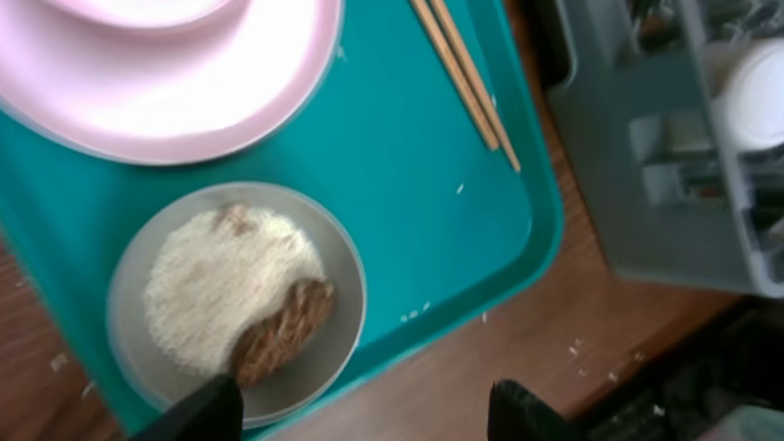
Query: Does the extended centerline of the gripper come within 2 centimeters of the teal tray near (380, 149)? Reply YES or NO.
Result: YES
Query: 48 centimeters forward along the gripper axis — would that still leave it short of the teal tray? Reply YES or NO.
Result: NO
